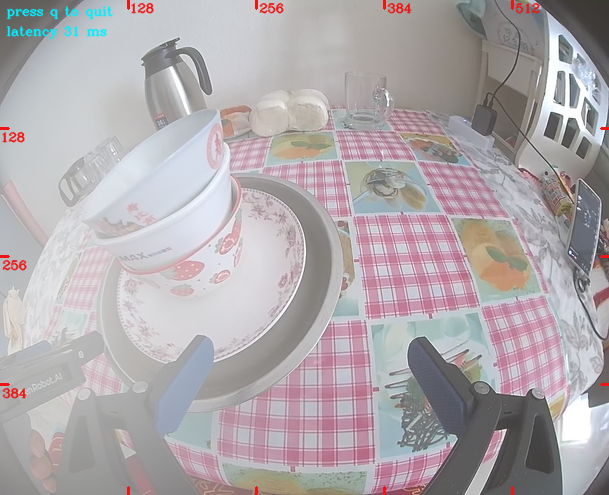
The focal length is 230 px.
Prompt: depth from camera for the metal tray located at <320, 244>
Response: 17.7 centimeters

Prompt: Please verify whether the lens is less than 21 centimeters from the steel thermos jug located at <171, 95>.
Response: no

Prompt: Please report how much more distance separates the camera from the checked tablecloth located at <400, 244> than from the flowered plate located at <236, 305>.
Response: 5.6 centimeters

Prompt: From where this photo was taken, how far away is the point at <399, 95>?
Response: 46.9 centimeters

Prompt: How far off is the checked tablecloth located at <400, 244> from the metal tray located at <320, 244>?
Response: 10.4 centimeters

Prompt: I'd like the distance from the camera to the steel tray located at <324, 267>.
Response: 16.5 centimeters

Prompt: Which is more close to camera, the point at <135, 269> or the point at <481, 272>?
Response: the point at <135, 269>

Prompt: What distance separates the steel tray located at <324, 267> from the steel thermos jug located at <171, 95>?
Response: 46.3 centimeters

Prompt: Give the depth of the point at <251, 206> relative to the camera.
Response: 22.3 centimeters

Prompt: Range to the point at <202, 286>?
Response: 15.7 centimeters

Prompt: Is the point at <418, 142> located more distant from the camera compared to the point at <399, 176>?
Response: yes

